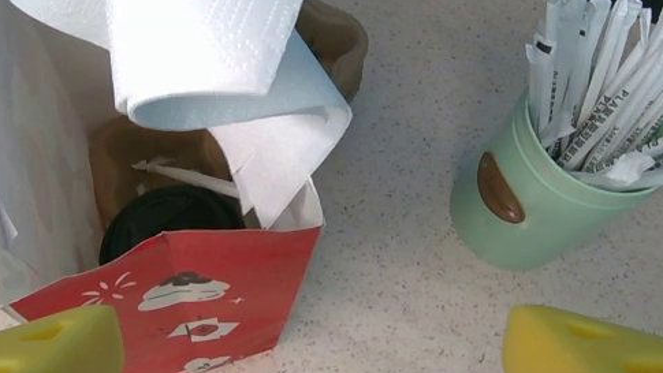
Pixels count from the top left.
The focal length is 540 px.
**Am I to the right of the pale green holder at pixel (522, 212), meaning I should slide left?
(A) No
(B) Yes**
(A) No

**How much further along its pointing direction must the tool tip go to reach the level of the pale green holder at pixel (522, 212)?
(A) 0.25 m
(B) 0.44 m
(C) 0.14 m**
(A) 0.25 m

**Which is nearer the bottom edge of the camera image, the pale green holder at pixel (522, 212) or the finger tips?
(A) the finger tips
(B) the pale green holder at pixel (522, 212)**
(A) the finger tips

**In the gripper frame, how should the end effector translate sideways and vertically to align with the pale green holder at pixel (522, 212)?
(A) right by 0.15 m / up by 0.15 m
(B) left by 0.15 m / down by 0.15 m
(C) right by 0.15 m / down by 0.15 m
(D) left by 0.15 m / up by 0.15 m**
(C) right by 0.15 m / down by 0.15 m

